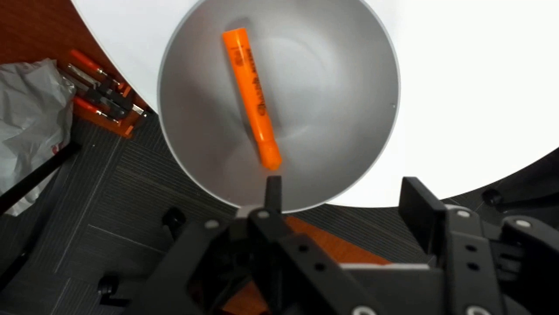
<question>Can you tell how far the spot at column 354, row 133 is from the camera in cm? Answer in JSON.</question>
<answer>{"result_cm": 26.9}</answer>
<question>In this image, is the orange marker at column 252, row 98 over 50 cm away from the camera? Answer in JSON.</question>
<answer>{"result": false}</answer>
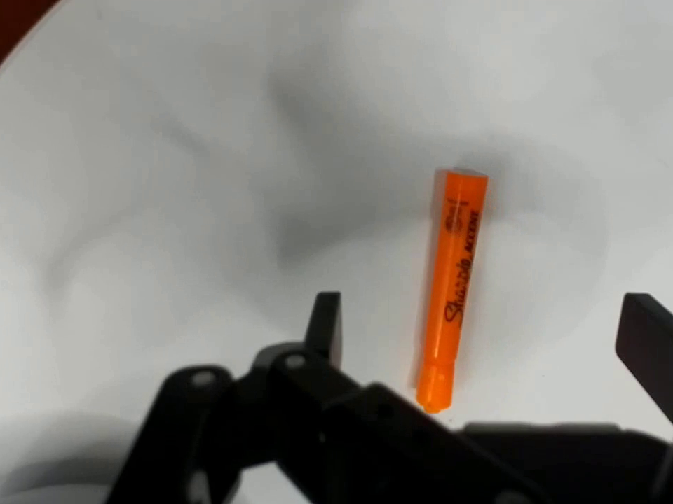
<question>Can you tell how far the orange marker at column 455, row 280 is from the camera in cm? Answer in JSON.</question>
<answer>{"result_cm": 21.2}</answer>
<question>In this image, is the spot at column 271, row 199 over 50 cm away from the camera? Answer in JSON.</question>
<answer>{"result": false}</answer>
